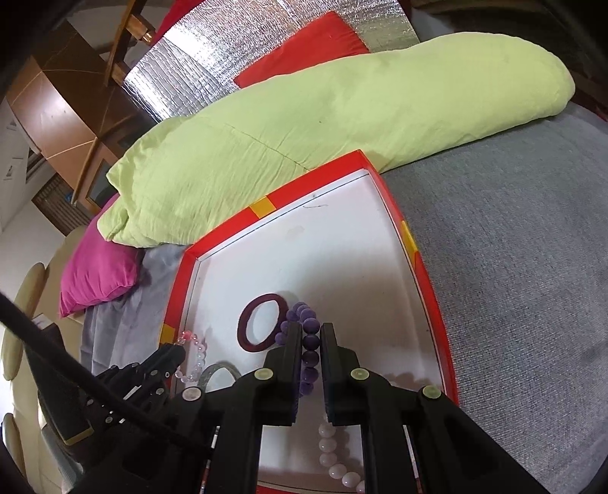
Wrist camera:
How far is pixel 186,212 from where the picture was taken? In mm, please. Roughly is fine. Answer: 292 millimetres
How far into the scene is pixel 185,287, counting from the camera? In mm, please. Roughly is fine. Answer: 282 millimetres
Next, the distance between pixel 384,289 and pixel 186,212. In mm, please. Roughly is fine. Answer: 280 millimetres
Depth reading at pixel 369,379? In mm, please. Roughly is fine. Answer: 76 millimetres
How far away does pixel 412,262 sit from the point where this was shot? In mm, please. Roughly is fine. Answer: 127 millimetres
Work out how far pixel 185,287 is from pixel 150,297. In mm, please. Roughly is fine. Answer: 214 millimetres
how far apart pixel 206,136 and pixel 412,262
In mm, please. Roughly is fine. Answer: 265 millimetres
Need to know if pixel 384,289 is further from the camera than pixel 206,136. Answer: No
